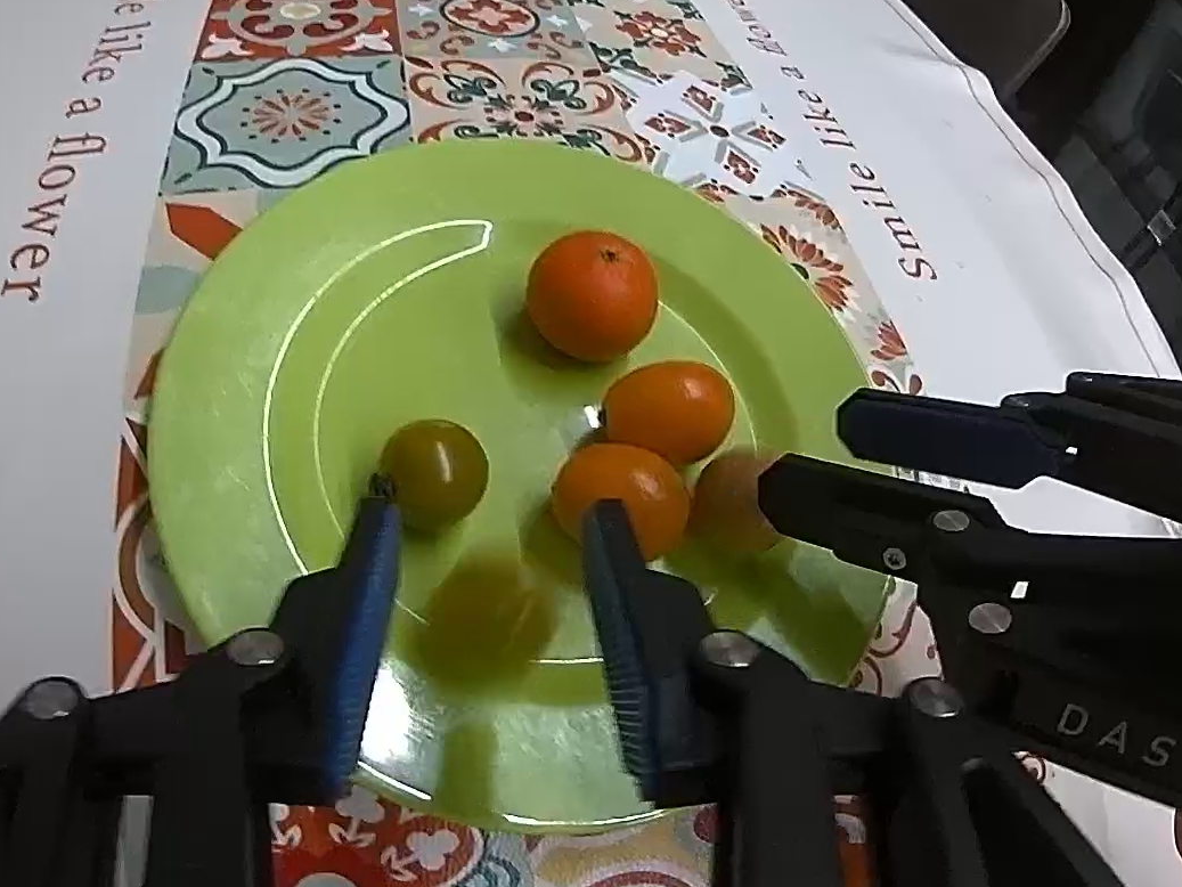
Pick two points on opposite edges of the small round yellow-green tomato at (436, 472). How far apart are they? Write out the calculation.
Actual span ≈ 2.6 cm
Opposite edges: (413, 422), (458, 519)
Span in the image = √((458 − 413)² + (519 − 422)²) = 107 px
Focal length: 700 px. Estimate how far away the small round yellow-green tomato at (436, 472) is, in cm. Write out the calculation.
Distance from the camera = focal length × actual span / span in the image = 700 × 2.6 / 107 = 17.0 cm
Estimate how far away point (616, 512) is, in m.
0.12
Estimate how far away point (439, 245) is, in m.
0.23
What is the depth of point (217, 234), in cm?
23.1
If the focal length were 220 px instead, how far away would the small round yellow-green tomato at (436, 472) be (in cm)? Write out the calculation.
Distance from the camera = focal length × actual span / span in the image = 220 × 2.6 / 107 = 5.3 cm
